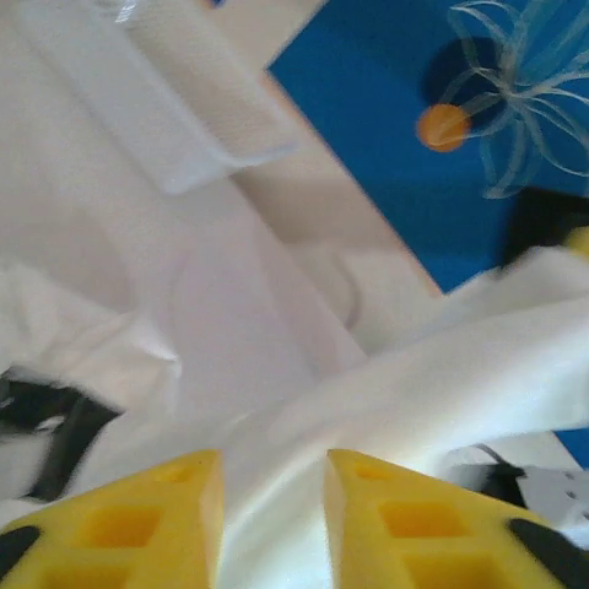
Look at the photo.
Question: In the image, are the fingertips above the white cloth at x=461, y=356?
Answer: No.

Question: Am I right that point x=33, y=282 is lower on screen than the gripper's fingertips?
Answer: No.

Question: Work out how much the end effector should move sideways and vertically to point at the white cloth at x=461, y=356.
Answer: Approximately 4.7 centimetres to the right and 0.7 centimetres up.

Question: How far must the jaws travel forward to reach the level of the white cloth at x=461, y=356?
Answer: That'd be 3.1 centimetres.

